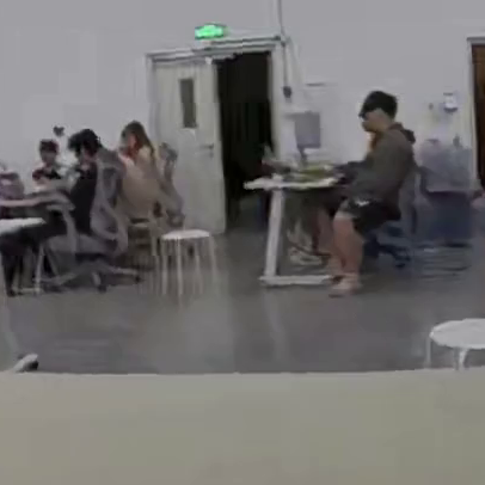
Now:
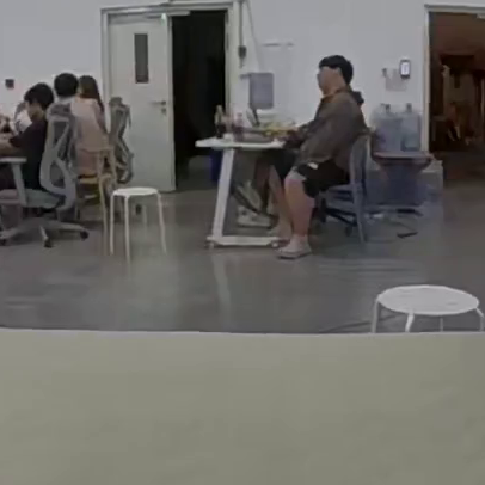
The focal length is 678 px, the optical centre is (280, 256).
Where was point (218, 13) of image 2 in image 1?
[261, 55]
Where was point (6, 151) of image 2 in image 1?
[56, 198]
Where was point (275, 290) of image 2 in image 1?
[328, 329]
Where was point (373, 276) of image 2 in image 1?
[426, 311]
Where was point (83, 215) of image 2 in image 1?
[135, 259]
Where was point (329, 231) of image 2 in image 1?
[381, 267]
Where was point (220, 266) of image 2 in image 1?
[273, 307]
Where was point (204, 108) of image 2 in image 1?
[252, 149]
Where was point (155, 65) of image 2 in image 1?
[202, 109]
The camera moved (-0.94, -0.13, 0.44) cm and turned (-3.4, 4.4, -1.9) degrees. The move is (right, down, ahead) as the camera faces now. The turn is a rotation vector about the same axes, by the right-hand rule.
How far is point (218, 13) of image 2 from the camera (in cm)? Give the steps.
Same point in image 1: (261, 55)
Lens distortion: too large to triangulate
Depth ≈ 718.0 cm
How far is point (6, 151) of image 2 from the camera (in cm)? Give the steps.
Same point in image 1: (56, 198)
Lens distortion: too large to triangulate
Depth ≈ 477.8 cm
